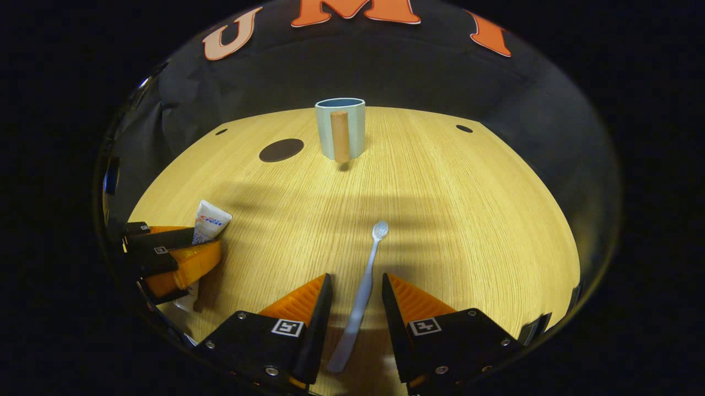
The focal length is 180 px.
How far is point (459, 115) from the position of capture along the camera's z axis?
1.437 ft

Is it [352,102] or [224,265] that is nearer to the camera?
[224,265]

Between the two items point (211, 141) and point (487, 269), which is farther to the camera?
point (211, 141)

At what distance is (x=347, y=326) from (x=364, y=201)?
0.485ft

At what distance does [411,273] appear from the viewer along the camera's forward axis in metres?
0.140

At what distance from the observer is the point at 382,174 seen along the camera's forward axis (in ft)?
0.777

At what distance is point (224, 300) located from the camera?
11.4cm

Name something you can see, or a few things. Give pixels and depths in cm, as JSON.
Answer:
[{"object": "dark round coaster", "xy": [281, 149], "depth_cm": 29.6}, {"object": "pale toothbrush", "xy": [361, 300], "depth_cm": 12.1}, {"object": "light blue cup", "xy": [341, 132], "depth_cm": 19.3}]

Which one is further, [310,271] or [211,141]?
[211,141]

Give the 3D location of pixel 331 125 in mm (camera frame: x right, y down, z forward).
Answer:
(-26, -103, 186)

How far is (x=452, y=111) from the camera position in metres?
0.433

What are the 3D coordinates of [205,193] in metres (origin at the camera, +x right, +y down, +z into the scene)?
(-0.254, -0.019, 0.221)

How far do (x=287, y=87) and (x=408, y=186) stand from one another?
0.518 metres

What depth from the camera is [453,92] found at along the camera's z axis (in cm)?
36.4

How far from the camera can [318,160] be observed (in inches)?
10.40

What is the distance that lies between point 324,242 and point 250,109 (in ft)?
2.086

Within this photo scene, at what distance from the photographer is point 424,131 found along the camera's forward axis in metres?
0.347

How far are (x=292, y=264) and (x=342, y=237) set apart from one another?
0.188 ft
